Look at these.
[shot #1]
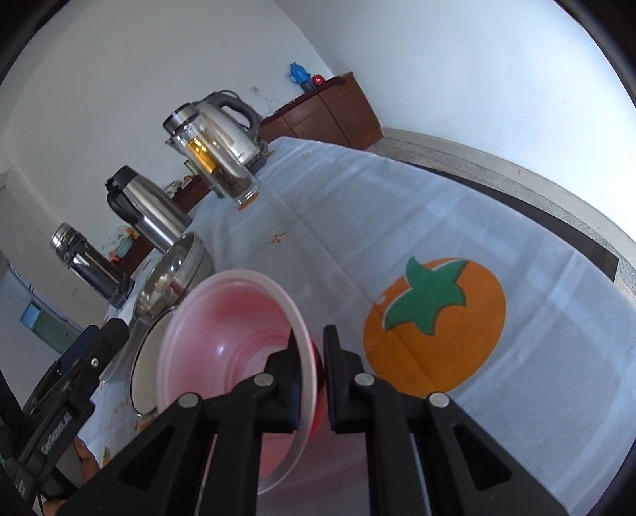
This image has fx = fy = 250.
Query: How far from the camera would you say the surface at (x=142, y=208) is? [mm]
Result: About 488 millimetres.
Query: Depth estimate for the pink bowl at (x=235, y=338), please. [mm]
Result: About 159 millimetres.
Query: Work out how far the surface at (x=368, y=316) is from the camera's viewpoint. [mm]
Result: About 147 millimetres.
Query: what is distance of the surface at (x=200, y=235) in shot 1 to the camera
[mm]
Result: About 456 millimetres.
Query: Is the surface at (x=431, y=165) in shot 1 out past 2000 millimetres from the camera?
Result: No.
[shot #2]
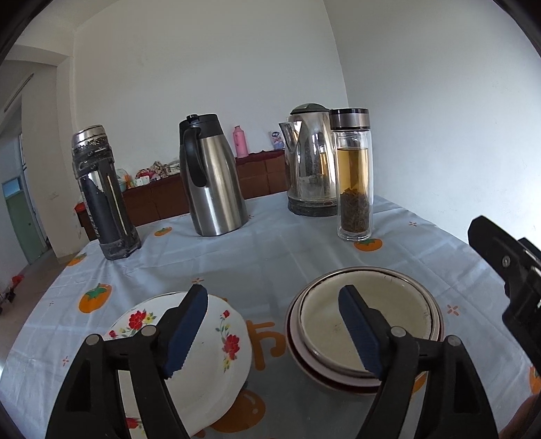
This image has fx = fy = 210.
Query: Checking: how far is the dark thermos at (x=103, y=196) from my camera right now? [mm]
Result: About 377 millimetres.
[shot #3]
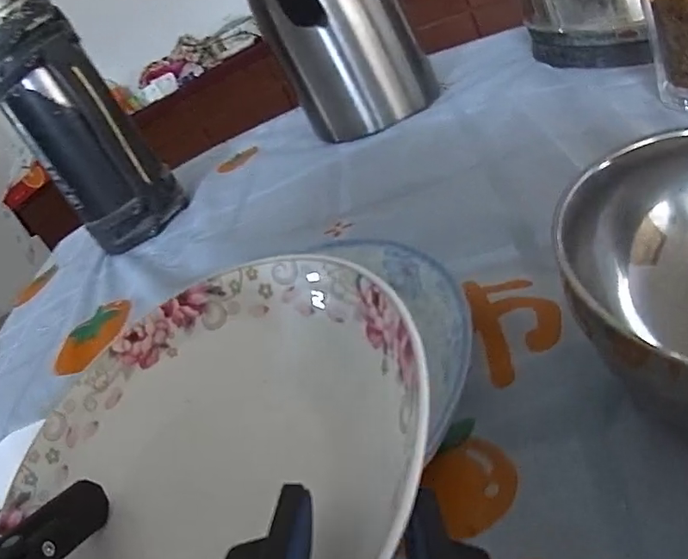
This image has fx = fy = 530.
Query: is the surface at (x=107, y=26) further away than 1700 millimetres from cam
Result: Yes.
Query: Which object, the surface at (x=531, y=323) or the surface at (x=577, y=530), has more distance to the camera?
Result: The surface at (x=531, y=323).
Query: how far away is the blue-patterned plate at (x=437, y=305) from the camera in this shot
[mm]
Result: About 202 millimetres.
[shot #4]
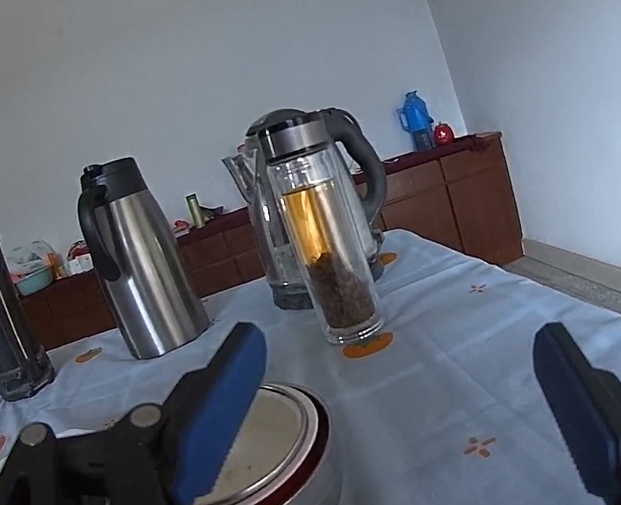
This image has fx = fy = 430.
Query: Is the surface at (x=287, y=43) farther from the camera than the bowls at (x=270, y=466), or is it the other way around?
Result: The surface at (x=287, y=43).
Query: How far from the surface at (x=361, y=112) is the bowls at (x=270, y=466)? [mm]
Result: About 2587 millimetres.
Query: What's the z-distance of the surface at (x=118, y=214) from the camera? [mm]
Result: About 510 millimetres.
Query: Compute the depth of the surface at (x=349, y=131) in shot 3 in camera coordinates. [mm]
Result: About 472 millimetres.
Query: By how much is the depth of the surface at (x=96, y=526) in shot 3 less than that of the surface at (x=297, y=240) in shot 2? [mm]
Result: 219 millimetres.
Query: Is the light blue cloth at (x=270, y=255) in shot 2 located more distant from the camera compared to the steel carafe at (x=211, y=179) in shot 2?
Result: No.
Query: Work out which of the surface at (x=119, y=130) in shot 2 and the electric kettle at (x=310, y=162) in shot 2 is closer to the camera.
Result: The electric kettle at (x=310, y=162) in shot 2.
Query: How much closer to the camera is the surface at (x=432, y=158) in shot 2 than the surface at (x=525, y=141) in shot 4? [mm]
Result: 703 millimetres.
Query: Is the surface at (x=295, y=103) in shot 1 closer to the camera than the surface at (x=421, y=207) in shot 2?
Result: No.
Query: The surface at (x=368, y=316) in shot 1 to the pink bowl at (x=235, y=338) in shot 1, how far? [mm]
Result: About 91 millimetres.
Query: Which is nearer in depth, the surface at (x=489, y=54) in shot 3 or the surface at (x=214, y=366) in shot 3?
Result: The surface at (x=214, y=366) in shot 3.
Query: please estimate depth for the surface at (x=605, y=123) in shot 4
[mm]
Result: About 1367 millimetres.
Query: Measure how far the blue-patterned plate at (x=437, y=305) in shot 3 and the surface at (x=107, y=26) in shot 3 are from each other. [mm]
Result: About 2787 millimetres.
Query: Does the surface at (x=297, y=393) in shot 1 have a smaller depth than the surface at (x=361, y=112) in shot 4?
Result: Yes.
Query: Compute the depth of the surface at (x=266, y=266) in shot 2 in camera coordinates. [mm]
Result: About 323 millimetres.
